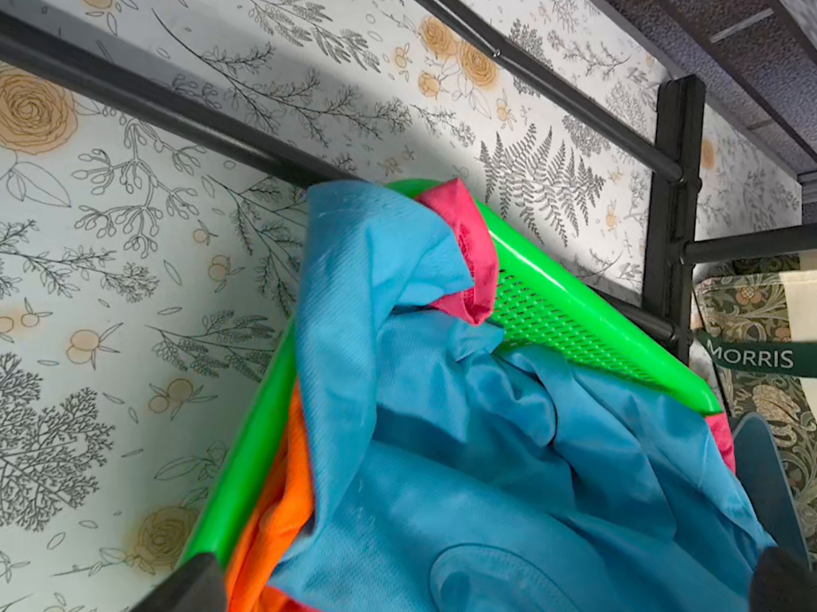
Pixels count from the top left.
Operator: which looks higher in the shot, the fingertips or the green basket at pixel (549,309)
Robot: the green basket at pixel (549,309)
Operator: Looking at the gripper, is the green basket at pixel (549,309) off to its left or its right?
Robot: right
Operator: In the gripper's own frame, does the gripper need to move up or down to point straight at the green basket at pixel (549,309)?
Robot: down
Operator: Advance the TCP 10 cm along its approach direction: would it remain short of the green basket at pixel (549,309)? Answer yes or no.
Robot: yes
